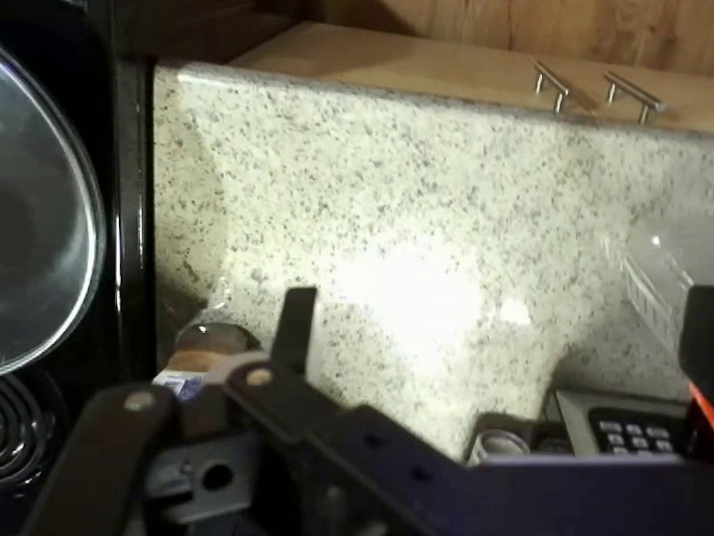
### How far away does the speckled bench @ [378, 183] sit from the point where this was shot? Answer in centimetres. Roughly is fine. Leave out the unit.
55

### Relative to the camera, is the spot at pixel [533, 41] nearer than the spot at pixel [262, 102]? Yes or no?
no

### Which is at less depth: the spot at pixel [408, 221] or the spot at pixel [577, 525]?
spot at pixel [577, 525]

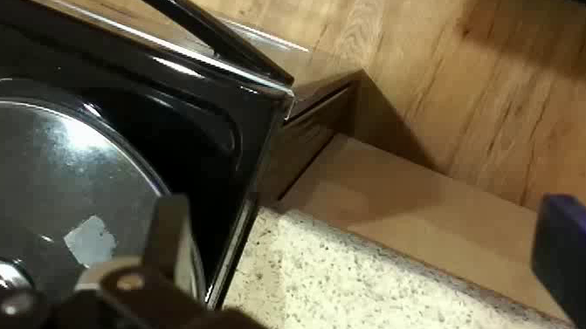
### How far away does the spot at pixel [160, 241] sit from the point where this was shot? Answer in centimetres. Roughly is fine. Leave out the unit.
13

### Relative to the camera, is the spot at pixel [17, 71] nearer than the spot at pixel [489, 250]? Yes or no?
yes

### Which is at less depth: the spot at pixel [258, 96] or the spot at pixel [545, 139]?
spot at pixel [258, 96]

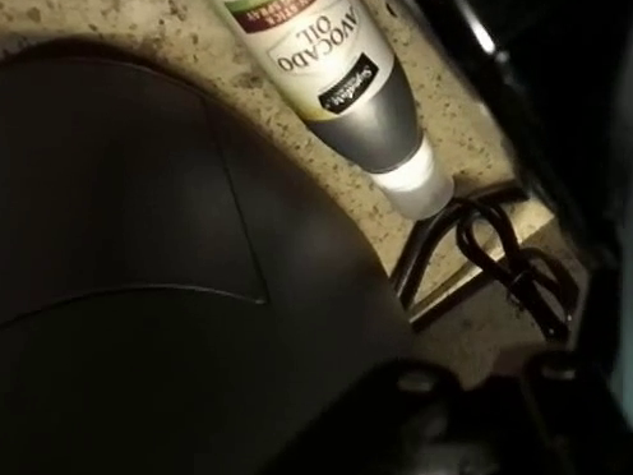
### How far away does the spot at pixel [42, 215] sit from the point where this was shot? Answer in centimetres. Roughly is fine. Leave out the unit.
32

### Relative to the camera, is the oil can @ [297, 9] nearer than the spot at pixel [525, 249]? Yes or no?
yes

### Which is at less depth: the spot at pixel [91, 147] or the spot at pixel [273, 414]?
spot at pixel [273, 414]

